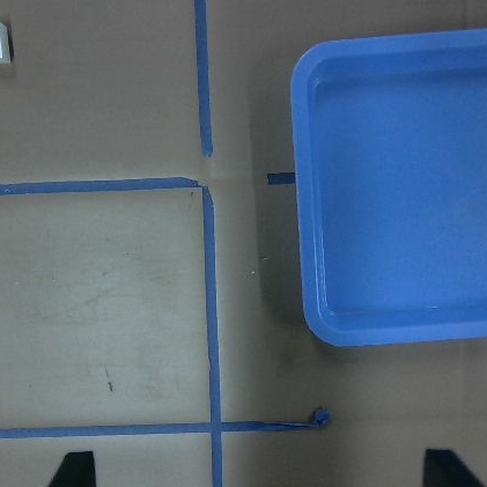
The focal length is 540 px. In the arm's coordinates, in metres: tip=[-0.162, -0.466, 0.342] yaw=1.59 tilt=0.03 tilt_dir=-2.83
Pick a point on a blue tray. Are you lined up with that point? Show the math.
Blue tray: pixel (442, 142)
Where the gripper would land: (239, 292)
Offset right in the image ≈ 0.188 m
Offset up in the image ≈ 0.135 m
Image right, in the arm's axes = (cos(yaw), sin(yaw)) = (cos(1.59), sin(1.59)) = (-0.019, 1.000)
Image up, in the arm's axes = (-sin(yaw), cos(yaw)) = (-1.000, -0.019)
Move = offset right * image right + offset up * image up = 0.188 * (-0.019, 1.000) + 0.135 * (-1.000, -0.019) = (-0.139, 0.185) m
New position = tip + move = (-0.162, -0.466) + (-0.139, 0.185) = (-0.301, -0.281) m
Distance to move = sqrt((-0.139)^2 + 0.185^2) = 0.231 m
Lined up (within 0.02 m)? 0.231 >= 0.02, so no
